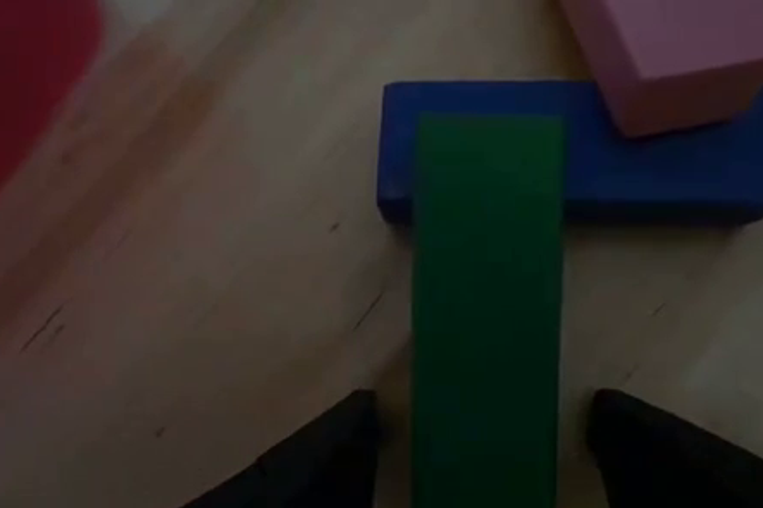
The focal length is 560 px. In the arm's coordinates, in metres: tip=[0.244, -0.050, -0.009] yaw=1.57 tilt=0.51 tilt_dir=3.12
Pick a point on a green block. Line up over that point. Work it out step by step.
Green block: at (483, 310)
Spot straight below the gripper: (487, 412)
Error right in the image ≈ -0.003 m
Error up in the image ≈ 0.016 m
Image right, in the arm's axes = (cos(yaw), sin(yaw)) = (cos(1.57), sin(1.57)) = (0.001, 1.000)
Image up, in the arm's axes = (-sin(yaw), cos(yaw)) = (-1.000, 0.001)
Move = error right × image right + error up × image up = -0.003 × (0.001, 1.000) + 0.016 × (-1.000, 0.001) = (-0.016, -0.003) m
Target = tip + move = (0.244, -0.050) + (-0.016, -0.003) = (0.228, -0.053) m
Distance to move = √((-0.016)² + (-0.003)²) = 0.016 m
Lined up already (within 0.02 m)? 0.016 < 0.02, so yes
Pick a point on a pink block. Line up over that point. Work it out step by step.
Pink block: at (665, 50)
Spot straight below the gripper: (487, 412)
Error right in the image ≈ 0.027 m
Error up in the image ≈ 0.058 m
Image right, in the arm's axes = (cos(yaw), sin(yaw)) = (cos(1.57), sin(1.57)) = (0.001, 1.000)
Image up, in the arm's axes = (-sin(yaw), cos(yaw)) = (-1.000, 0.001)
Move = error right × image right + error up × image up = 0.027 × (0.001, 1.000) + 0.058 × (-1.000, 0.001) = (-0.058, 0.027) m
Target = tip + move = (0.244, -0.050) + (-0.058, 0.027) = (0.186, -0.023) m
Distance to move = √((-0.058)² + 0.027²) = 0.064 m
Lined up already (within 0.02 m)? 0.064 ≥ 0.02, so no
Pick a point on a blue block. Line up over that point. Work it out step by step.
Blue block: at (658, 164)
Spot straight below the gripper: (487, 412)
Error right in the image ≈ 0.031 m
Error up in the image ≈ 0.045 m
Image right, in the arm's axes = (cos(yaw), sin(yaw)) = (cos(1.57), sin(1.57)) = (0.001, 1.000)
Image up, in the arm's axes = (-sin(yaw), cos(yaw)) = (-1.000, 0.001)
Move = error right × image right + error up × image up = 0.031 × (0.001, 1.000) + 0.045 × (-1.000, 0.001) = (-0.045, 0.031) m
Target = tip + move = (0.244, -0.050) + (-0.045, 0.031) = (0.199, -0.019) m
Distance to move = √((-0.045)² + 0.031²) = 0.055 m
Lined up already (within 0.02 m)? 0.055 ≥ 0.02, so no
